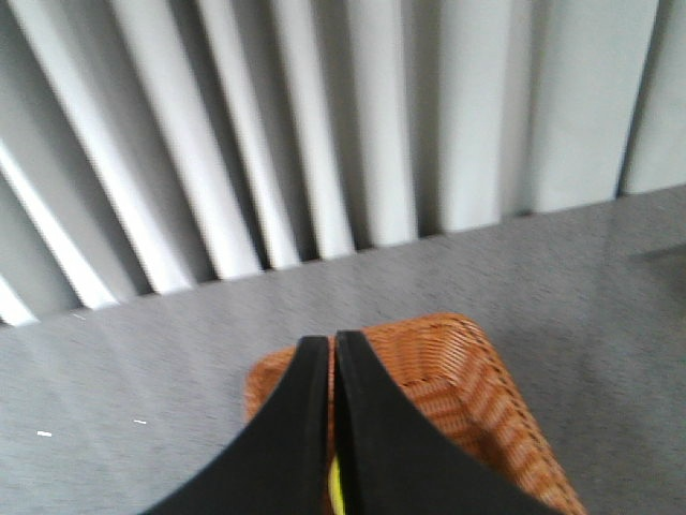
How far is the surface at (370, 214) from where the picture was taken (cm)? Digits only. 73.0
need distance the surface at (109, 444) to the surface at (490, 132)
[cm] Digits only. 56.2
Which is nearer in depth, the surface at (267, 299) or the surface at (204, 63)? surface at (204, 63)
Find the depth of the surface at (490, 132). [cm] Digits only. 65.9
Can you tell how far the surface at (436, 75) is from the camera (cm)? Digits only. 62.6
